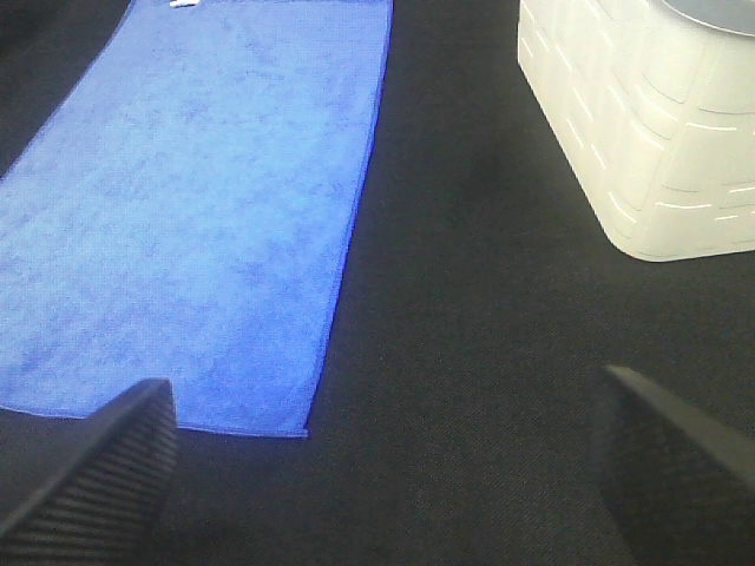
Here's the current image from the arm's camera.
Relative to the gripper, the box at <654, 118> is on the right.
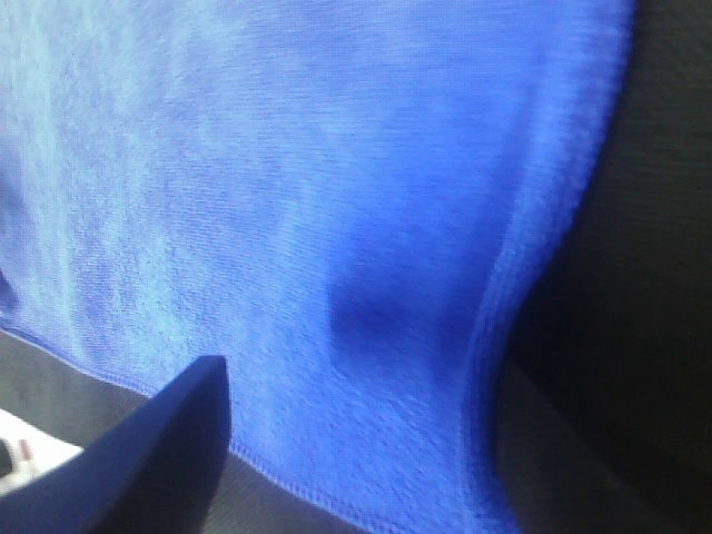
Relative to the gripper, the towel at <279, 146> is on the left.
